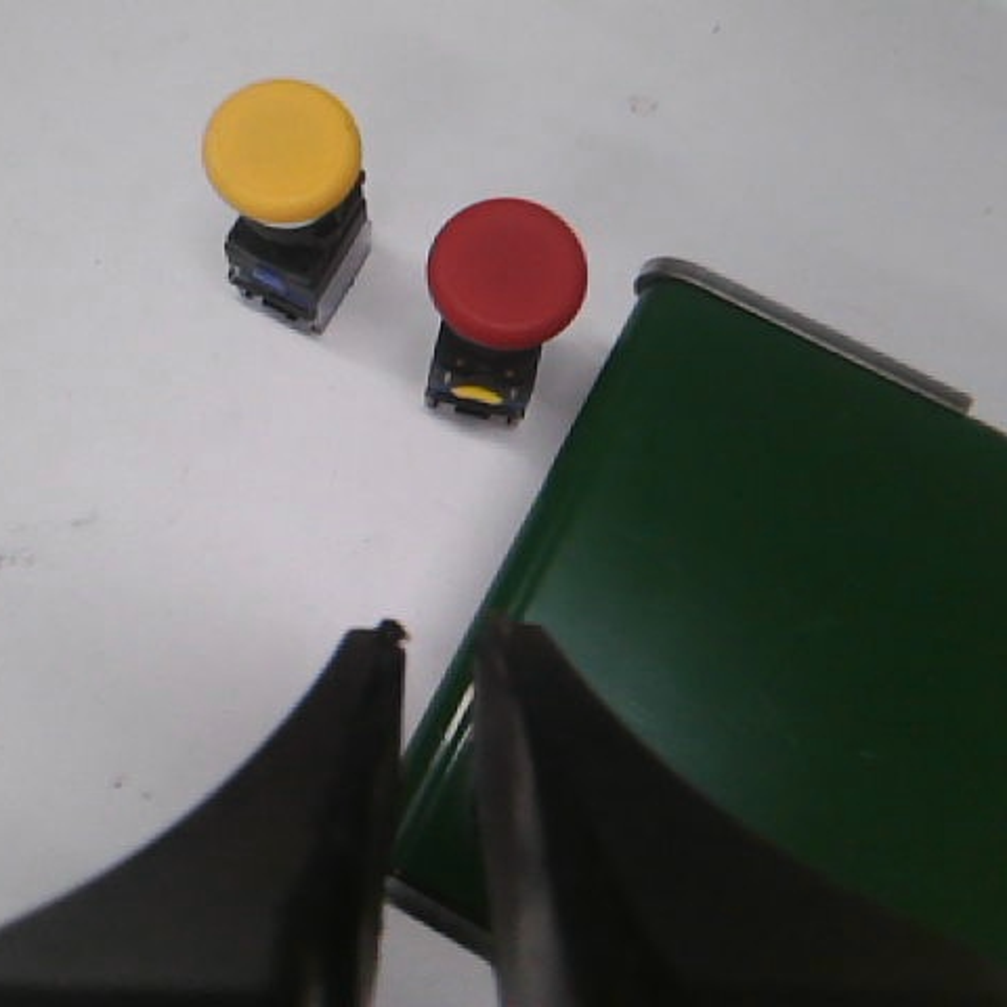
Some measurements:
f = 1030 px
Ignore everything else; how wide is the red button? Give it in mm.
Answer: 38
Determine whether the yellow cap located at [284, 141] is narrower than 90 mm.
Answer: yep
Guess how far the yellow cap located at [284, 141] is from the lens. Give it in mm.
Answer: 251
distance from camera to the red button? Give it in mm.
Answer: 244
